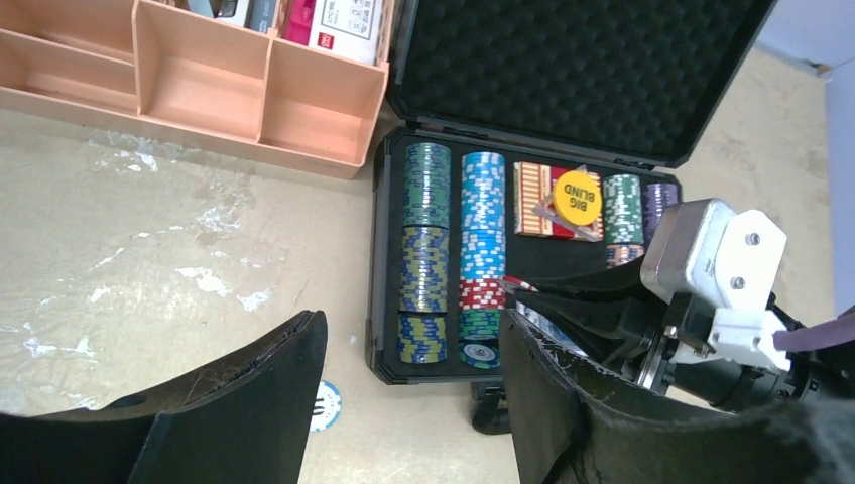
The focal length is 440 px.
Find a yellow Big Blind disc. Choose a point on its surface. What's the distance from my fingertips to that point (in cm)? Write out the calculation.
Where the fingertips would meet: pixel (411, 319), depth: about 14.8 cm
Yellow Big Blind disc: pixel (577, 197), depth: about 38.6 cm
Forward = object depth - fingertip depth = 38.6 - 14.8 = 23.8 cm
Right of the fingertips: about 13.6 cm
Down from the fingertips: about -6.9 cm
Straight-line distance = sqrt(forward^2 + right^2 + down^2) = sqrt(23.8^2 + 13.6^2 + (-6.9)^2) = 28.3 cm
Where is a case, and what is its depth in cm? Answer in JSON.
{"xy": [574, 83], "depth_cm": 40.4}
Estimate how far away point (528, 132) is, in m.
0.41
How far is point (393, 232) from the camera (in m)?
0.35
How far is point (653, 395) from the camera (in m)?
0.08
